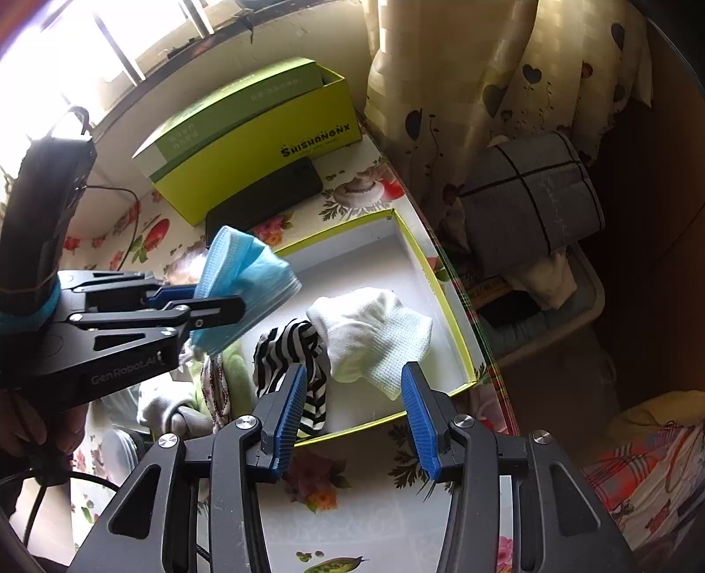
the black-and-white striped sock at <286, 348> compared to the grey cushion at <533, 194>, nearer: The black-and-white striped sock.
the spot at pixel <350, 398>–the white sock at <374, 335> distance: 2 inches.
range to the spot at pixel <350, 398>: 8 inches.
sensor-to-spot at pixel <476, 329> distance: 8 inches.
